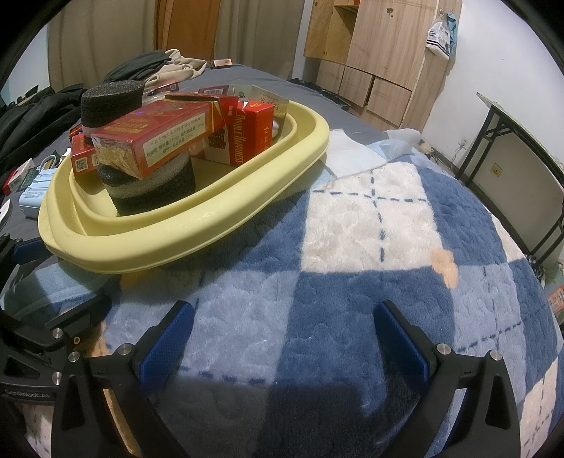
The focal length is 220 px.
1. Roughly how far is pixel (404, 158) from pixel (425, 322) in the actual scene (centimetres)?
Best guess: 20.1 centimetres.
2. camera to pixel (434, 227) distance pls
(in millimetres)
162 millimetres or so.
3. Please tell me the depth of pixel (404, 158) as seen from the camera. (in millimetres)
Its depth is about 228 millimetres.
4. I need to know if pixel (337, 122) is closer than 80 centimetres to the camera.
Yep.
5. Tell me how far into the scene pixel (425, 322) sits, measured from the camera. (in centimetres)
Around 11.1 centimetres.
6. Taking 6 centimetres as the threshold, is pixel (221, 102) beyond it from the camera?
Yep.
